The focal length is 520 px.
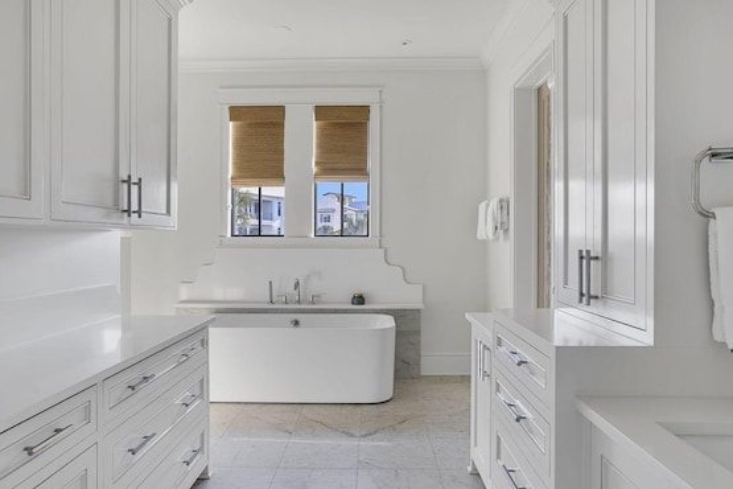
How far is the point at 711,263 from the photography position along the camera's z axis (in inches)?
53.9

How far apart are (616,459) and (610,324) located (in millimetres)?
509

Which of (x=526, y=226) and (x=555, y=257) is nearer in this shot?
(x=555, y=257)

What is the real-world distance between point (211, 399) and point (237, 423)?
50 centimetres

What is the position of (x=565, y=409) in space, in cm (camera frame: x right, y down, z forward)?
(54, 44, 141)

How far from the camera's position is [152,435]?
2.03m

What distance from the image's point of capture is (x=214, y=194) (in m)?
4.92

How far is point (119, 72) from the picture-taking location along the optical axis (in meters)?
2.16

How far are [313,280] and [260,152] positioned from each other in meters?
1.31

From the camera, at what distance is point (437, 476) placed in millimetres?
2830

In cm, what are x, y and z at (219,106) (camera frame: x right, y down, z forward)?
(-137, -129, 489)

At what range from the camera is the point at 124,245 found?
4.77 meters

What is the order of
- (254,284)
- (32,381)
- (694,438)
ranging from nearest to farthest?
(694,438) < (32,381) < (254,284)

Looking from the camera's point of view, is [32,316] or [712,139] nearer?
[712,139]

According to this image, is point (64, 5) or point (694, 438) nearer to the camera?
point (694, 438)

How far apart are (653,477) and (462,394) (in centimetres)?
324

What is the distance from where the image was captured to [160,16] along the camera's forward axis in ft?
8.44

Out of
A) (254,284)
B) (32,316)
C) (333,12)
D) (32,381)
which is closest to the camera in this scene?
(32,381)

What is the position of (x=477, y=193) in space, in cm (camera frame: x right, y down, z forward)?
(103, -47, 484)

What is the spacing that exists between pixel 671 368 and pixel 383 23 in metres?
3.30

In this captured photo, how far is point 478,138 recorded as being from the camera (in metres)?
4.83

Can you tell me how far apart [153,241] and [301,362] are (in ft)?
6.65

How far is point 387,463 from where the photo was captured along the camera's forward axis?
117 inches
